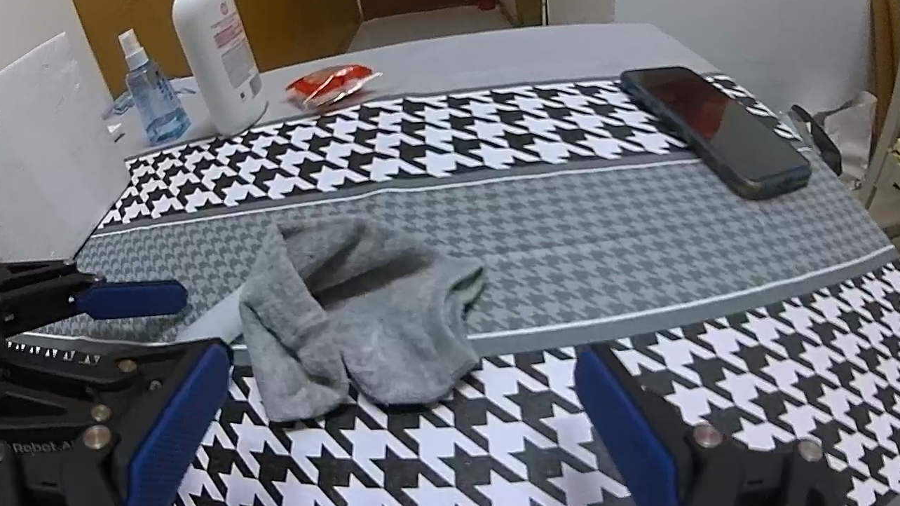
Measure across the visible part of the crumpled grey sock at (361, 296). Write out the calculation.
True size: about 7.4 cm
Edges: (357, 215), (368, 399)
Apparent size = sqrt((368 - 357)^2 + (399 - 215)^2) = 184 px
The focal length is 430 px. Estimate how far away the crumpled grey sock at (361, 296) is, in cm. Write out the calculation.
Depth = focal length * true size / apparent size = 430 * 7.4 / 184 = 17.3 cm
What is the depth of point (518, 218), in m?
0.217
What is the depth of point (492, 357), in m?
0.161
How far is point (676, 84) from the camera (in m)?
0.277
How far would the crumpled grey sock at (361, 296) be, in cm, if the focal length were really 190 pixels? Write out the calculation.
Depth = focal length * true size / apparent size = 190 * 7.4 / 184 = 7.6 cm
